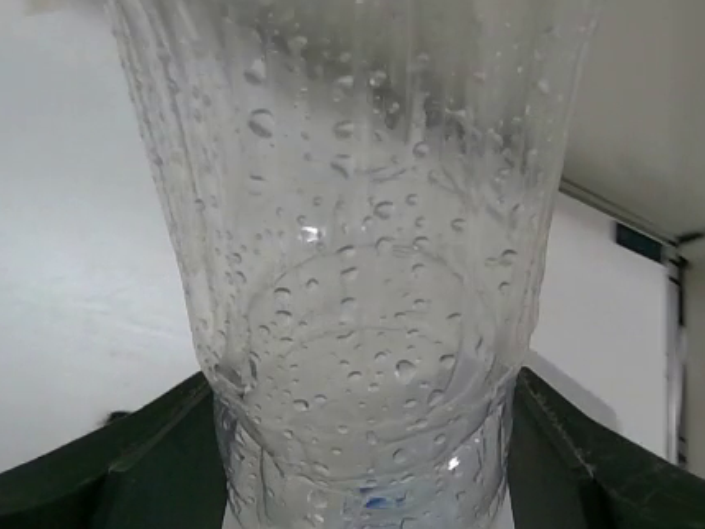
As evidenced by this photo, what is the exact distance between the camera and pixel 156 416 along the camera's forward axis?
110 mm

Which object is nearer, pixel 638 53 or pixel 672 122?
pixel 638 53

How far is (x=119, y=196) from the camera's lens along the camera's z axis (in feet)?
1.849

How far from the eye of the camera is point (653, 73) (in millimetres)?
636

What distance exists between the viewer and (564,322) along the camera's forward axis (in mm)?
784

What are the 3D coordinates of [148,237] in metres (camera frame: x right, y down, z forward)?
(-0.174, -0.023, 0.566)

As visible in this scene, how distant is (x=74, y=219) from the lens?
0.542 m

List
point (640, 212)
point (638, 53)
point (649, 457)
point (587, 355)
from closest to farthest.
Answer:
1. point (649, 457)
2. point (638, 53)
3. point (587, 355)
4. point (640, 212)

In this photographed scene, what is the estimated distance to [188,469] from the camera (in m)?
0.111

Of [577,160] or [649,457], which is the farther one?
[577,160]

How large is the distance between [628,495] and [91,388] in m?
0.511

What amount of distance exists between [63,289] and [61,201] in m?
0.073

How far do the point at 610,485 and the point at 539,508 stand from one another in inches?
1.37

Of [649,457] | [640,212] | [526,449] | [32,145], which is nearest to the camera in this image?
[649,457]

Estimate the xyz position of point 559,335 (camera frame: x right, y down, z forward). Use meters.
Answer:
(0.255, 0.088, 0.774)

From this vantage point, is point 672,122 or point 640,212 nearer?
point 672,122

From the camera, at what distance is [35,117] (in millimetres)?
547

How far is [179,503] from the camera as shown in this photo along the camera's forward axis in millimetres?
106

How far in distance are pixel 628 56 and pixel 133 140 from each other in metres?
0.470

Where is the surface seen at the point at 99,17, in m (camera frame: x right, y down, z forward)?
(-0.222, -0.217, 0.595)

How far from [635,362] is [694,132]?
30.4cm

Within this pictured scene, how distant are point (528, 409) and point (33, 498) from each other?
7.9 centimetres

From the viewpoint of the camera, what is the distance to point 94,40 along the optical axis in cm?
58.7
